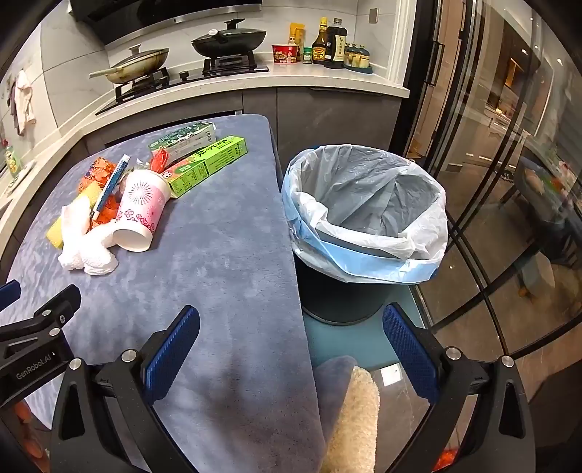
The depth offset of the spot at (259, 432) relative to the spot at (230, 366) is -3.4 cm.
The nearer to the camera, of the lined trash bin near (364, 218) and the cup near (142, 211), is the cup.
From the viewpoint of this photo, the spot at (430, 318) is 86.1 cm away.
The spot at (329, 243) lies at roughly 25.1 cm from the camera.
